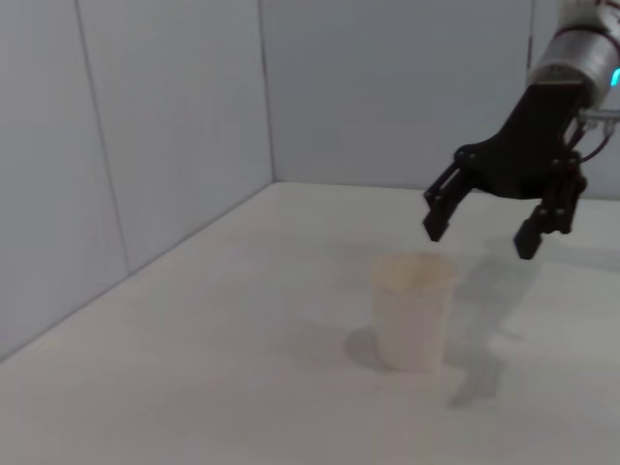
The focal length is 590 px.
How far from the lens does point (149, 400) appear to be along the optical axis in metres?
0.456

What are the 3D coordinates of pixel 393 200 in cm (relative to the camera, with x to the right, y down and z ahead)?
(13.5, -5.2, 88.0)

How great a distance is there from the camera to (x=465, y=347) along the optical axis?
504 millimetres

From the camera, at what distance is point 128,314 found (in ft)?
1.924

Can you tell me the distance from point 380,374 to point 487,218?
388 mm

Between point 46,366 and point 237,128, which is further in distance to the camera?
point 237,128

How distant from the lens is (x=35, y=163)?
534 mm

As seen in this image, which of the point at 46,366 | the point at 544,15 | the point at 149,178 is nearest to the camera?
the point at 46,366

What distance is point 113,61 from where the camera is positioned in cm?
61.3

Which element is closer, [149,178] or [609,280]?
[609,280]

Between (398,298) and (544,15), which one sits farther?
(544,15)

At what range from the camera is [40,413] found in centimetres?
44.8

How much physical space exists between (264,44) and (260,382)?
0.597m

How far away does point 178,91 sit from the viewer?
0.720 m

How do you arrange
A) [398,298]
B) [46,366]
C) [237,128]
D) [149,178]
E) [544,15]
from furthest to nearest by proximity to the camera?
[237,128] → [544,15] → [149,178] → [46,366] → [398,298]

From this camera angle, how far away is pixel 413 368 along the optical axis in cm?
47.2

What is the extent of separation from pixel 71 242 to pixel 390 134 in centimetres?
50.4

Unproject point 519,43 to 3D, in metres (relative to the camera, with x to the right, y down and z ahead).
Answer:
(0.286, -0.254, 0.788)

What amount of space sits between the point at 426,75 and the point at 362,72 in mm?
93

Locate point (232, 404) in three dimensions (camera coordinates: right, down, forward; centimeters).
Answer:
(-5.4, 12.8, 44.6)

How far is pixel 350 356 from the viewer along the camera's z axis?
49.8cm

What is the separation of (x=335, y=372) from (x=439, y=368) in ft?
0.273

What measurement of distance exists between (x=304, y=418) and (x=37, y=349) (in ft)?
0.864
